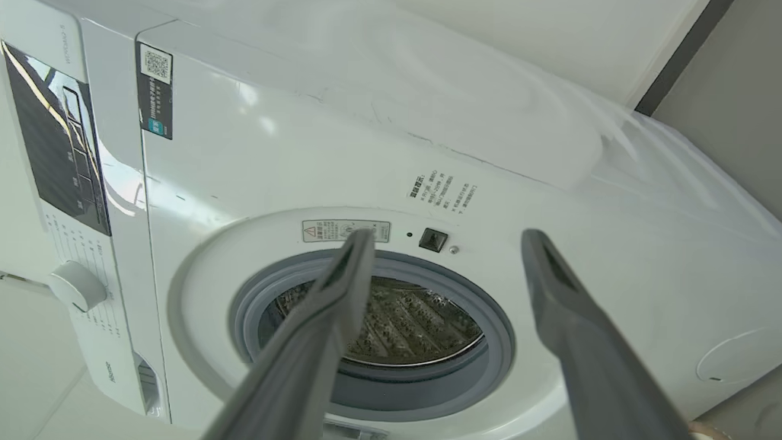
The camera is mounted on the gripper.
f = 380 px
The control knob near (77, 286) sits 377 mm from the camera.
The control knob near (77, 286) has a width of 55 mm.
